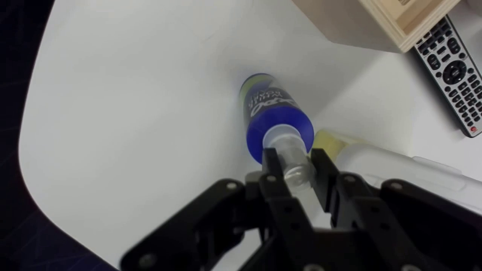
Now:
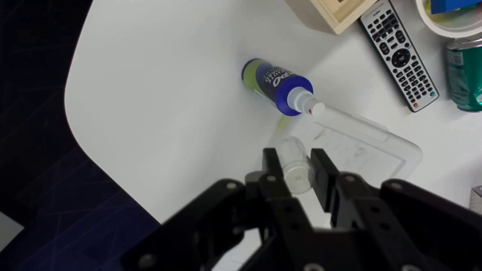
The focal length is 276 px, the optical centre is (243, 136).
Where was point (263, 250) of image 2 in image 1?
on the gripper
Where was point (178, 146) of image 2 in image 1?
[174, 203]
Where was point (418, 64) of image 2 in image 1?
[476, 78]
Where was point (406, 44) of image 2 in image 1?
[461, 55]
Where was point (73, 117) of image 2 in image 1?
[34, 179]
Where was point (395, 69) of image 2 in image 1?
[448, 87]
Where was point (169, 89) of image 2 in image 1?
[158, 132]
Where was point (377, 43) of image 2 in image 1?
[424, 55]
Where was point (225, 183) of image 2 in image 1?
on the gripper
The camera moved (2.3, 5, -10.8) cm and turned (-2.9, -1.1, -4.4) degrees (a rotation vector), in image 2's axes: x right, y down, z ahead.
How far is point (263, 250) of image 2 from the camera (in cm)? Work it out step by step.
In image 1: it moves with the camera, so can't triangulate
Depth ≈ 8.8 cm
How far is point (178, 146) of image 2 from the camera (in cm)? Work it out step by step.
In image 1: (174, 203)
Lens distortion: small
Corrected for the turn = (174, 203) rotated by (2.9, 1.1, 4.4) degrees = (176, 183)
Parallax in y = 183 − 146 = 37 px
Pixels from centre = 183 − 136 = 47 px
Depth = (focal length × move down − pixels from centre × move ahead) / parallax = (276 × 5 − 47 × (-10.8)) / 37 = (1380 − (-507.6)) / 37 = 1887.6 / 37 = 51.0 cm
